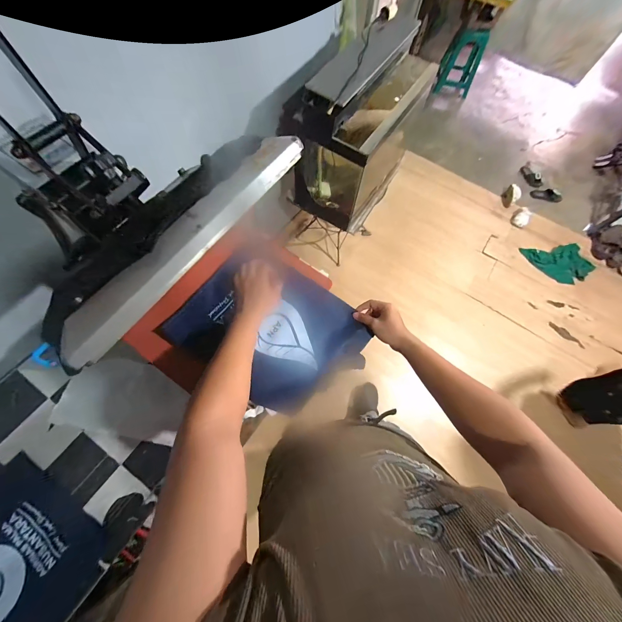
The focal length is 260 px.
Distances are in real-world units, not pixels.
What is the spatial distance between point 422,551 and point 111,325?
0.336 meters

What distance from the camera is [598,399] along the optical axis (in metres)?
1.345

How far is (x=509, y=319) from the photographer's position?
1804 millimetres

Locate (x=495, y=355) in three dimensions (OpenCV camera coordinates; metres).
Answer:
(1.234, 0.300, 1.772)

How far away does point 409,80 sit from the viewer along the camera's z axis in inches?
46.18

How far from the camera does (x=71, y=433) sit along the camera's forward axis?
2.067 ft

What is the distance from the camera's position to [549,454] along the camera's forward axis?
0.348 meters

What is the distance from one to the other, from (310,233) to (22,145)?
1.539 m

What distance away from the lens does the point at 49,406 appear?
0.647 metres

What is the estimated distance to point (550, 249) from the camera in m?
1.941

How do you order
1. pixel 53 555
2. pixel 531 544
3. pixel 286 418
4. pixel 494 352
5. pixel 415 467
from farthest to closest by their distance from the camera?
pixel 494 352
pixel 286 418
pixel 53 555
pixel 415 467
pixel 531 544

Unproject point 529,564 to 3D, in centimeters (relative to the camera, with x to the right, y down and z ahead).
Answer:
(14.8, 17.2, 17.9)

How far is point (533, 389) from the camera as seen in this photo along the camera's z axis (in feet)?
5.282

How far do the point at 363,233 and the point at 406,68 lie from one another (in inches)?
35.54

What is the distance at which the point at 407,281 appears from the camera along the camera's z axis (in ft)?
6.504

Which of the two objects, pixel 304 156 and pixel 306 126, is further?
pixel 304 156

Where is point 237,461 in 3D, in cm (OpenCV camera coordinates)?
(-9.0, 18.5, 32.6)

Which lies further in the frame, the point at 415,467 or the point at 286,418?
the point at 286,418

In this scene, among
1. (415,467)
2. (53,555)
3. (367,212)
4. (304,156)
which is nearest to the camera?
(415,467)

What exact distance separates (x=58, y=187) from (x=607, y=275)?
2.939 meters

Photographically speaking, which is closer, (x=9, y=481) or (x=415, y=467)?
(x=415, y=467)

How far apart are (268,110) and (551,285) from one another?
7.183 ft

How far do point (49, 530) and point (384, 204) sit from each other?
2010mm
